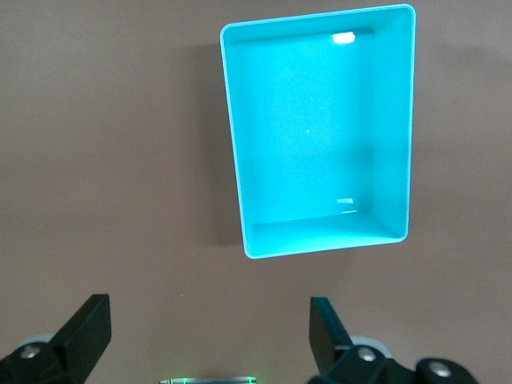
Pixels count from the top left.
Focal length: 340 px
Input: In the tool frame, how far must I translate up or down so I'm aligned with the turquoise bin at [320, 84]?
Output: In the gripper's own frame, the vertical correction needed to align with the turquoise bin at [320, 84] is 166 millimeters up.
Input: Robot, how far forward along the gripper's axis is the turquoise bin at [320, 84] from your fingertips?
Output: Depth-wise, along the approach, the turquoise bin at [320, 84] lies in front of the fingers by 386 millimeters.
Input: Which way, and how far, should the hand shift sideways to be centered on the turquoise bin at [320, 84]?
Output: The off-center distance of the turquoise bin at [320, 84] from the gripper centerline is 146 millimeters right.
